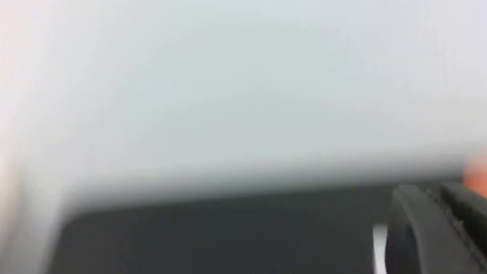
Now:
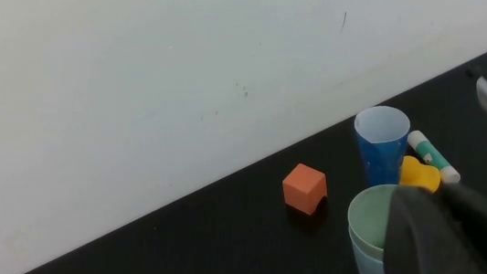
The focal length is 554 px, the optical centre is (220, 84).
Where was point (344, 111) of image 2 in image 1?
out of view
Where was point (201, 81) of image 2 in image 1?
[398, 47]
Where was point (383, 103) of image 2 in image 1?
out of view
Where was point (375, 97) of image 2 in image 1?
out of view
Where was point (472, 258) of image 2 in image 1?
on the gripper
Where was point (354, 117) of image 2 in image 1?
out of view
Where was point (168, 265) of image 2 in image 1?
[317, 217]
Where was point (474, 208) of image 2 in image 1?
on the gripper
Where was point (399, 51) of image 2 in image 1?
out of view
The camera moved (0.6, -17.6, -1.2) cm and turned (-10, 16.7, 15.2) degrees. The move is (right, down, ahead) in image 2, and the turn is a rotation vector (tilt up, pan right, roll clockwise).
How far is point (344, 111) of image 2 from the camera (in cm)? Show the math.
In image 1: out of view, so can't triangulate
Depth ≈ 79.2 cm
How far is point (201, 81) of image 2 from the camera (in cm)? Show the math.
In image 1: (398, 47)
Lens distortion: small
Corrected for the turn = (398, 47) rotated by (10, -16.7, -15.2) degrees = (207, -72)
Parallax in y = -72 - 81 = -153 px
Pixels from centre = -72 - 84 = -156 px
Depth = (focal length × move down - pixels from centre × move ahead) / parallax = (554 × (-17.6) - (-156) × (-1.2)) / (-153) = (-9750.4 - 187.2) / (-153) = -9937.6 / (-153) = 65.0 cm
